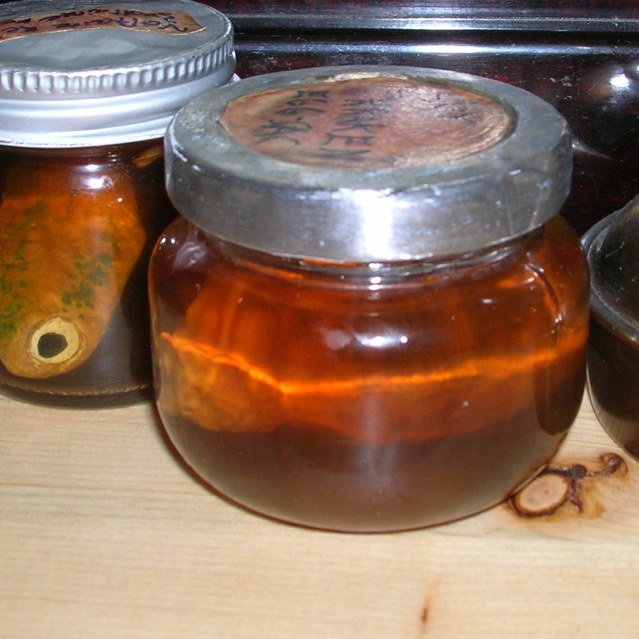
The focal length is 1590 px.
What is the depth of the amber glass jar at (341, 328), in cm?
22.7
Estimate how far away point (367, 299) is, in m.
0.201
